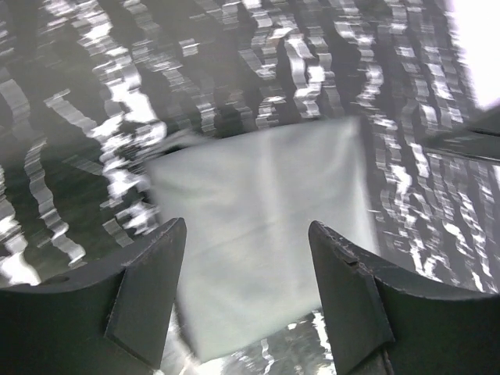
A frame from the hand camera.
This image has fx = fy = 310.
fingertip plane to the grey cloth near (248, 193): 10 cm
